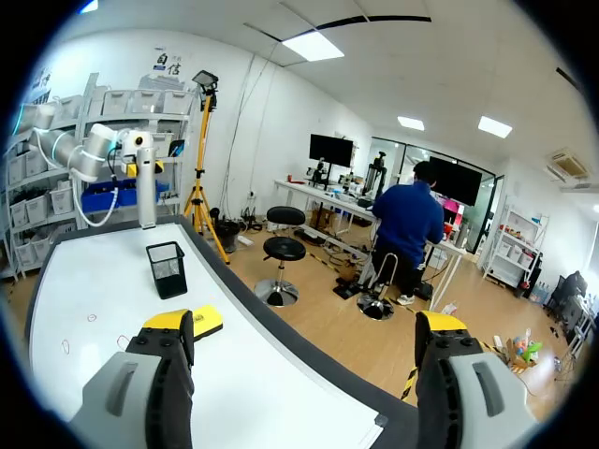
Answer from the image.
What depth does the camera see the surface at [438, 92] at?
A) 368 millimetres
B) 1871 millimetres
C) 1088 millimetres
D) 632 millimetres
B
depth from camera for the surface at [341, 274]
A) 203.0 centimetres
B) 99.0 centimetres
A
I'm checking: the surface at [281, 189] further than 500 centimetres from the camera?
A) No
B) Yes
A
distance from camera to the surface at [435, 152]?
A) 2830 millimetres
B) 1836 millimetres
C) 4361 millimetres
C
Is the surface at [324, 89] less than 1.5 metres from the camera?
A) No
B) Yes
A
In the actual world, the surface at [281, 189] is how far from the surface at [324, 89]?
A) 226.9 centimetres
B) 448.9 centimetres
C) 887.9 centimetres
A
